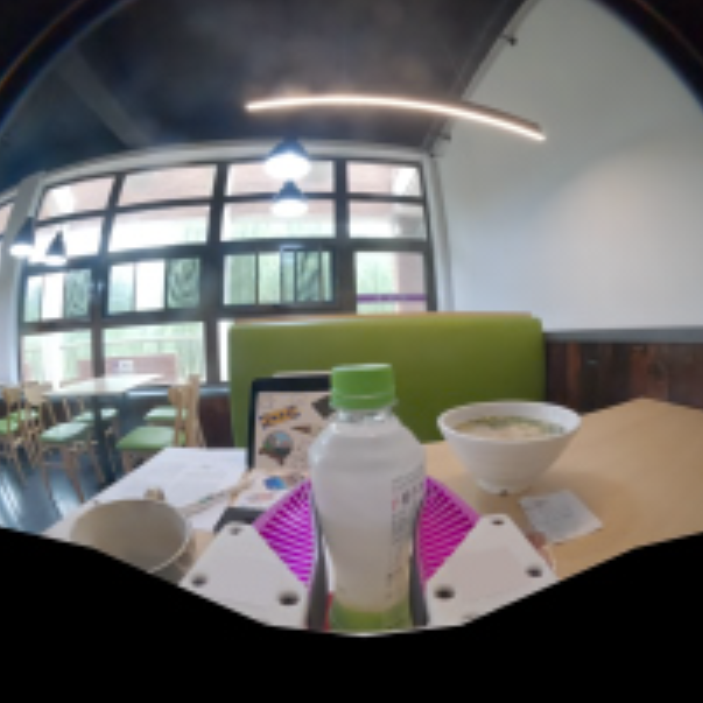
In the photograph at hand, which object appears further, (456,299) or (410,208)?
(410,208)

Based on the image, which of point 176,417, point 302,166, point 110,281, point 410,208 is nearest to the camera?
point 176,417

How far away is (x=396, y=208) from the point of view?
3.130m

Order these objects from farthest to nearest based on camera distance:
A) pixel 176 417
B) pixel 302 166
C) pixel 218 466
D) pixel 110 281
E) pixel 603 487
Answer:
pixel 110 281
pixel 302 166
pixel 176 417
pixel 218 466
pixel 603 487

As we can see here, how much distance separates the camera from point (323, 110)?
2.308m

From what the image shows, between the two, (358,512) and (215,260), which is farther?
(215,260)

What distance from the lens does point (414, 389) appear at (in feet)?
3.642

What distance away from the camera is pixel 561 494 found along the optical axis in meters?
0.287

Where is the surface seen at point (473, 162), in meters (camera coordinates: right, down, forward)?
(1.005, -1.598, 2.056)

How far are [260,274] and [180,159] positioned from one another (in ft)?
5.727

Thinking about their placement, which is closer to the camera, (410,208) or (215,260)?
(215,260)

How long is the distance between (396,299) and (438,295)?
44.7cm

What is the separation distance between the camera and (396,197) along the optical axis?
309.2 centimetres

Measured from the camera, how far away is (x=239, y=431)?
107.0 cm

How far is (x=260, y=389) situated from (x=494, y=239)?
2.110m

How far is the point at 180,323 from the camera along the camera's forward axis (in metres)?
2.703

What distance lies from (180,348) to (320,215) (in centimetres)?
197.6

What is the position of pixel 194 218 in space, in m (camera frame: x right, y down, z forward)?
(-1.655, -1.391, 2.670)

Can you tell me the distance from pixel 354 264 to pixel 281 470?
280.5 centimetres

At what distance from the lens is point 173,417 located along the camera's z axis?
2.000 meters

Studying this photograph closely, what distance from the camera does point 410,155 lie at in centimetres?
292.1

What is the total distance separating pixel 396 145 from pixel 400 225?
0.981 metres

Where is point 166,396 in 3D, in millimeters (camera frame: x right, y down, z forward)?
(-1726, 408, 2441)
